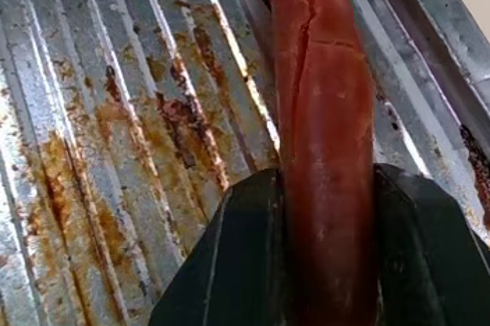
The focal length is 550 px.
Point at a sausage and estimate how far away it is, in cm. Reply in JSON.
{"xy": [323, 74], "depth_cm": 9.5}
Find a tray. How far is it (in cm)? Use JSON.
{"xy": [68, 99], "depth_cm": 11.7}
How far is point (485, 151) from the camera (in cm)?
11.9
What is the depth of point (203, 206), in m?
0.11
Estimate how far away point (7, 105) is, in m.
0.12
